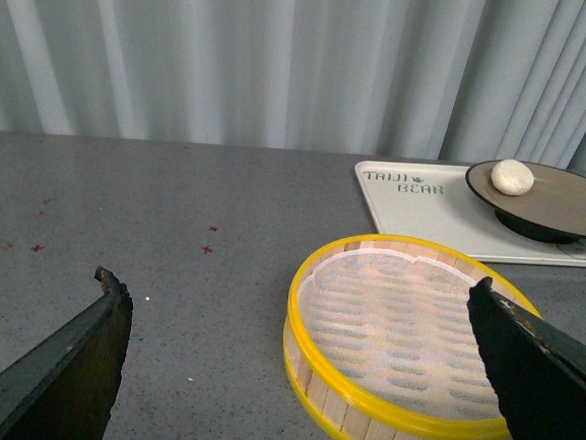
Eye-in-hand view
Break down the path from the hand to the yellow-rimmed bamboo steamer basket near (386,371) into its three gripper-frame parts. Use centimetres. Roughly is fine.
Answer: 10 centimetres right, 21 centimetres down and 15 centimetres forward to get there.
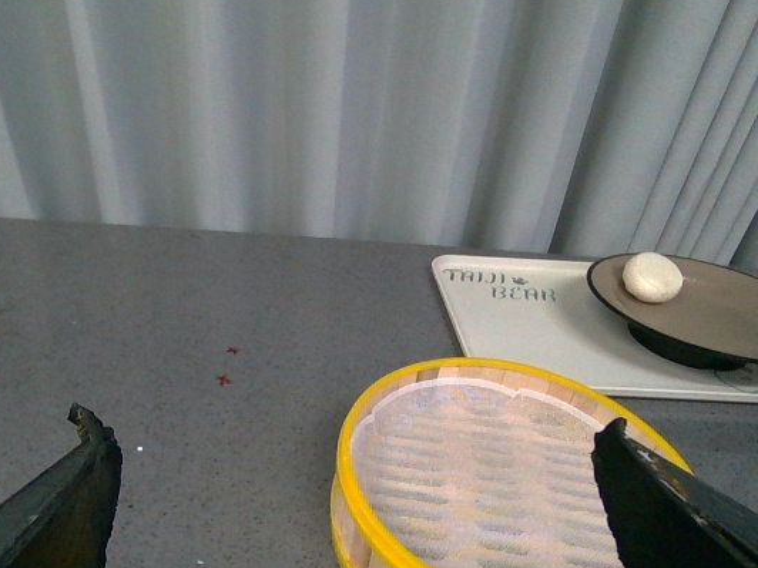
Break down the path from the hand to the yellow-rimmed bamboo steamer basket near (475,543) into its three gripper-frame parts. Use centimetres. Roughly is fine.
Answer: 10 centimetres right, 21 centimetres down and 15 centimetres forward to get there.
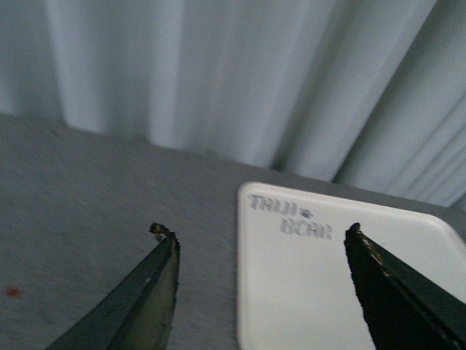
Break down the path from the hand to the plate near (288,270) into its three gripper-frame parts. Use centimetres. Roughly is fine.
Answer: 6 centimetres right, 21 centimetres down and 18 centimetres forward to get there.
